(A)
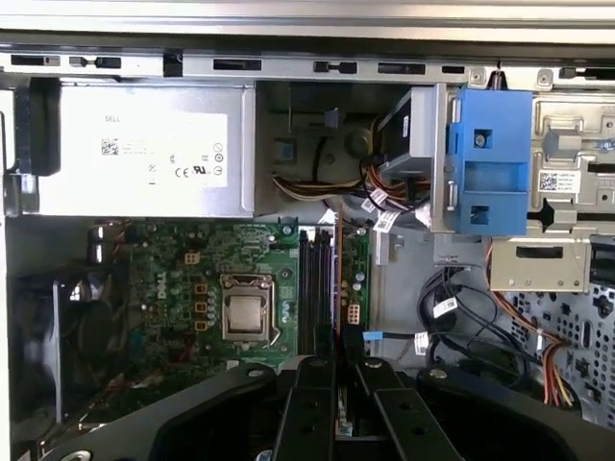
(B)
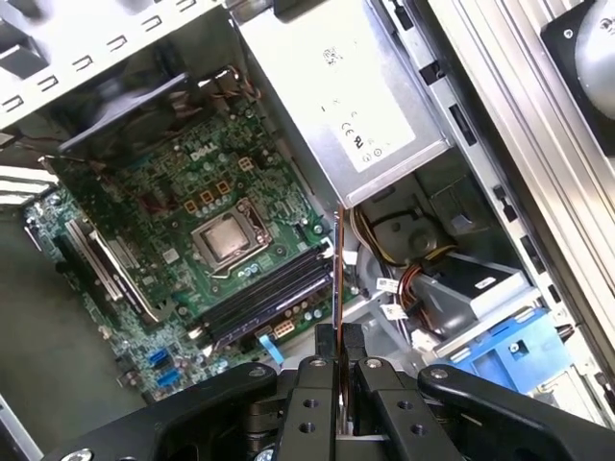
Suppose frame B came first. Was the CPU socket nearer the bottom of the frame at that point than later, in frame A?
no
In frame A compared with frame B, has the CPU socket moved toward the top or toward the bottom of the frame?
toward the bottom
